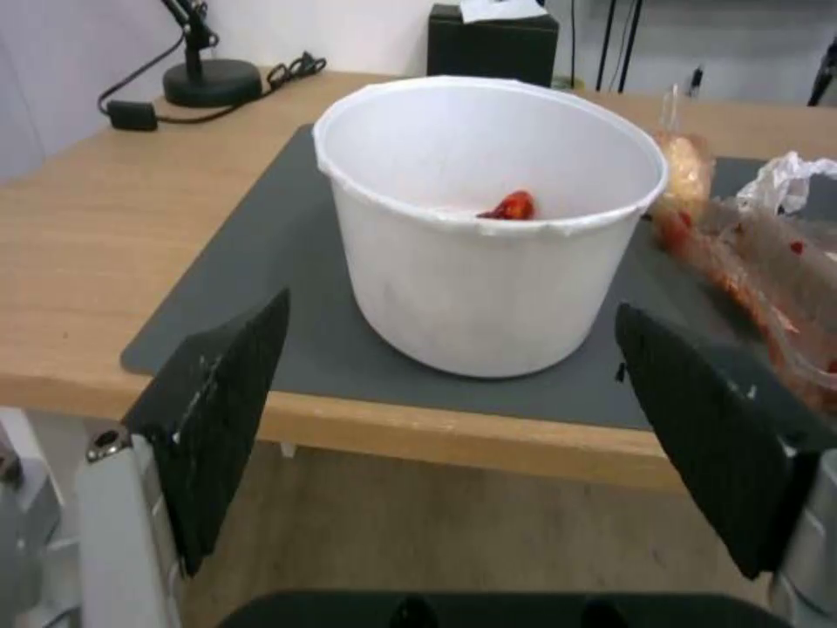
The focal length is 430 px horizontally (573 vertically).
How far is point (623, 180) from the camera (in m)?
0.304
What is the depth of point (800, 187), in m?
0.453
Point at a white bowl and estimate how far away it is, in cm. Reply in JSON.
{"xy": [480, 297], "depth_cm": 24.2}
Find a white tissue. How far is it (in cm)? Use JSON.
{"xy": [780, 186], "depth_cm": 43.4}
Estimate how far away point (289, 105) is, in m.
0.653
